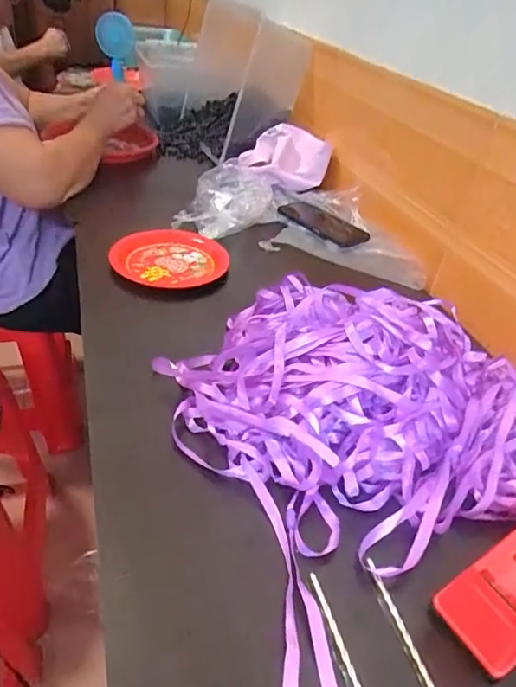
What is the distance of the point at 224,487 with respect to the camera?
572mm

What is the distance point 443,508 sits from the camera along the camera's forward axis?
0.429 metres

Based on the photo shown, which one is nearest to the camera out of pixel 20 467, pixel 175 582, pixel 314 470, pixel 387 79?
pixel 314 470

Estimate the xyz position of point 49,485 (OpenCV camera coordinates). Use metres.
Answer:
(-0.561, 0.384, 1.364)

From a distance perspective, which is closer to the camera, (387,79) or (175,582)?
(175,582)

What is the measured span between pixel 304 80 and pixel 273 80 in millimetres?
65

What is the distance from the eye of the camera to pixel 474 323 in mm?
698

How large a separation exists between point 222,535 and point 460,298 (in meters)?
0.449

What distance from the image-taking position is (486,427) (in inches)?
19.54

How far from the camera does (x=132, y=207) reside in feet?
3.574

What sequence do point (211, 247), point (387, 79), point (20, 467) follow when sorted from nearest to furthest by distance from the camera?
point (211, 247), point (387, 79), point (20, 467)

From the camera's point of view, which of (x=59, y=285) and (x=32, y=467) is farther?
(x=32, y=467)

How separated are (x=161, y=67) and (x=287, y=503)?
4.448 feet

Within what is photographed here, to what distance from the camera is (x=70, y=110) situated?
1264 mm

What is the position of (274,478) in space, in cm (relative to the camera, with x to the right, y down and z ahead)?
(1.5, 12.0, 45.3)

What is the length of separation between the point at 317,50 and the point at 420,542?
0.893 m

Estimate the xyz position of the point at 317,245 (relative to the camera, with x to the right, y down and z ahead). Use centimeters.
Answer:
(10.0, -16.6, 85.7)

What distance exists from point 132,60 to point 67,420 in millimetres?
1236

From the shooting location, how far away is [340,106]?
1035mm

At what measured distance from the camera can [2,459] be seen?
1.319 m

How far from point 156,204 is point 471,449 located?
2.825 ft

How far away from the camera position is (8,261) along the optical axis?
3.378 feet

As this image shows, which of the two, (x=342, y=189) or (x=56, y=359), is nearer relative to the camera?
(x=342, y=189)
